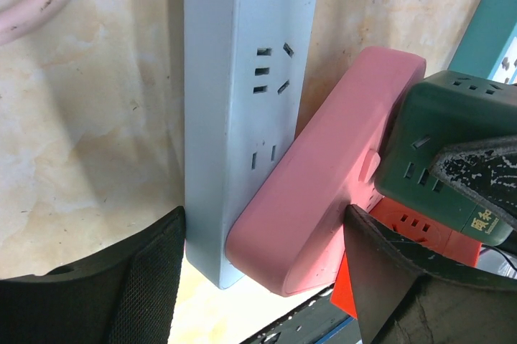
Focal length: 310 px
Operator: Held up as a printed transparency and seen from its printed side, which side of the pink strip near <323, 178> would the grey strip near <244, 107> be on, left or right?
1: left
2: right
Robot: 1: left
Operator: Sweeping a ruler's edge bottom-to-top across the picture, which object does it meet first, the pink strip near <323, 178> or the grey strip near <244, 107>?
1: the pink strip
2: the grey strip
Robot: 1: the pink strip
Operator: Which would a vertical shutter slit moving right-to-left across the frame expose first, the pink strip near <323, 178> or the grey strip near <244, 107>?
1: the grey strip
2: the pink strip
Robot: 2: the pink strip
